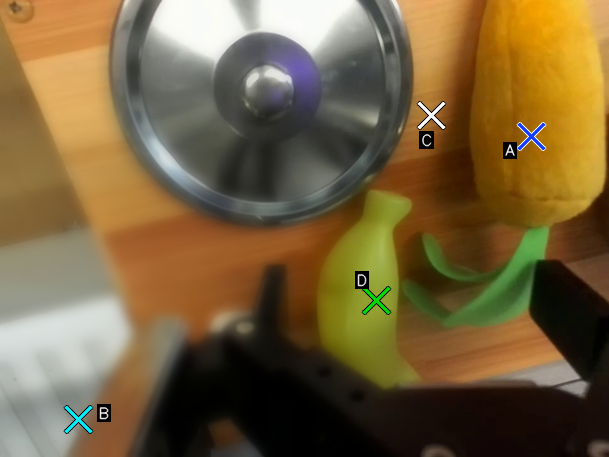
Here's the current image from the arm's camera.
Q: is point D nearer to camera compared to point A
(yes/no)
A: no
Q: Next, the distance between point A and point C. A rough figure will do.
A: 4 cm
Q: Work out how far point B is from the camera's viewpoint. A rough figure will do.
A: 20 cm
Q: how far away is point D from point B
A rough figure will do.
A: 14 cm
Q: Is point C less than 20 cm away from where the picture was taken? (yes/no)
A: yes
